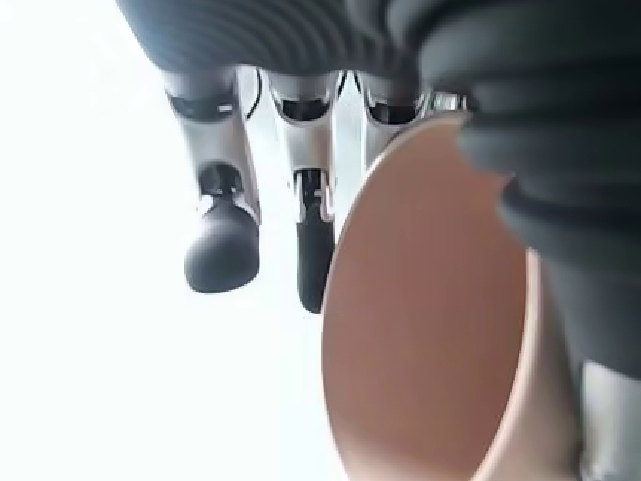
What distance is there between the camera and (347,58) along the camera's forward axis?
0.09 metres

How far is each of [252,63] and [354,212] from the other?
2.23 inches

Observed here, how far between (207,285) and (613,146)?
0.11 m

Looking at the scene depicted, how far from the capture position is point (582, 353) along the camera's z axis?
6.1 centimetres

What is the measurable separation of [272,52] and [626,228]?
6.4 centimetres

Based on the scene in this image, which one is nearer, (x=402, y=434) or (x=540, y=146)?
(x=540, y=146)

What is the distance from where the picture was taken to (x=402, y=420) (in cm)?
13.5

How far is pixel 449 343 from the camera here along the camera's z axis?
5.74 inches

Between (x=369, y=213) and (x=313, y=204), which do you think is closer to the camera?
(x=369, y=213)

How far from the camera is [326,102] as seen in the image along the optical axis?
170 mm

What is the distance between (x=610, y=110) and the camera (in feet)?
0.15

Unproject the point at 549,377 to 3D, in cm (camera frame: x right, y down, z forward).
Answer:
(3.6, 2.2, 6.7)

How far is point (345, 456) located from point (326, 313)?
0.04 m

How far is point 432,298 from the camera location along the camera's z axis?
0.14 meters

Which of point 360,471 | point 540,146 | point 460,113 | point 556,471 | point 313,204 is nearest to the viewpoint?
point 540,146

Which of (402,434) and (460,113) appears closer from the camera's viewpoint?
(460,113)

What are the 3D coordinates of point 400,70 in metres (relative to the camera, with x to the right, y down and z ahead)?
(0.014, -0.029, 0.084)

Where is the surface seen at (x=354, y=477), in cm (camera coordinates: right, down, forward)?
(0.8, 6.3, 11.5)

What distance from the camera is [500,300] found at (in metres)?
0.14

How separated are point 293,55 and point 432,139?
0.122 ft

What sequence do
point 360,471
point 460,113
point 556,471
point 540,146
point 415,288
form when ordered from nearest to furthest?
point 540,146, point 556,471, point 460,113, point 360,471, point 415,288

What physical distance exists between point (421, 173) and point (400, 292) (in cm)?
4.1

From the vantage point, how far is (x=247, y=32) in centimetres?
8.2
